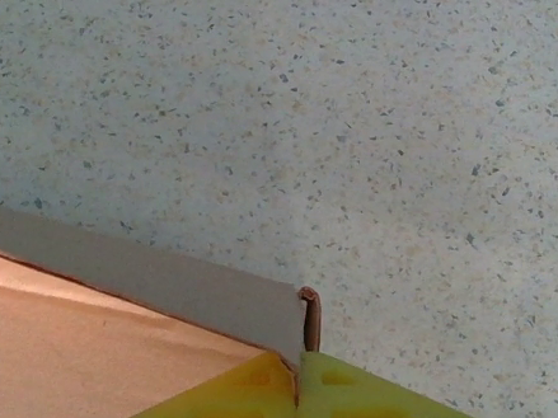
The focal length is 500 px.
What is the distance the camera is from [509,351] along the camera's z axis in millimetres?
206

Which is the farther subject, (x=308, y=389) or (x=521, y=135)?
(x=521, y=135)

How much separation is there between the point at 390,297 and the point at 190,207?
0.095 m

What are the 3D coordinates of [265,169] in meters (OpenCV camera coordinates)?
(-0.006, -0.018, 0.224)

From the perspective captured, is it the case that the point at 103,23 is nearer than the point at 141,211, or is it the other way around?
the point at 141,211

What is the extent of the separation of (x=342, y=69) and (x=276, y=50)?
33mm

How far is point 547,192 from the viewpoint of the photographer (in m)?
0.222

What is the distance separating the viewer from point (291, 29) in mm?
240

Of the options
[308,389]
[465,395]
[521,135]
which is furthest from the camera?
[521,135]

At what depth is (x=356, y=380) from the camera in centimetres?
7.9

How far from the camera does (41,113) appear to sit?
230 mm

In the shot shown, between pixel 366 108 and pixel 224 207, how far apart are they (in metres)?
0.080

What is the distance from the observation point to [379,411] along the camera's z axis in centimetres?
7.1

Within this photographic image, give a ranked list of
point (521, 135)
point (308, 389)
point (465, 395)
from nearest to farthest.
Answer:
point (308, 389) < point (465, 395) < point (521, 135)

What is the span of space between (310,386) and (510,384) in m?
0.162

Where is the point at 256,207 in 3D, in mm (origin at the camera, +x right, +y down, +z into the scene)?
(-10, -1, 220)

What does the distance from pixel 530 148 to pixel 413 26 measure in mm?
81

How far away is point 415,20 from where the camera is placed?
24.1cm

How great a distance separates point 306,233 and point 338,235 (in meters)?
0.014

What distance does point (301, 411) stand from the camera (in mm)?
69

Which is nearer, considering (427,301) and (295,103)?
(427,301)

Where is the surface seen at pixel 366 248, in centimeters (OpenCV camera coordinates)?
(3.8, 1.7, 21.6)

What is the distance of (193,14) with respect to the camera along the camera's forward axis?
0.242 metres
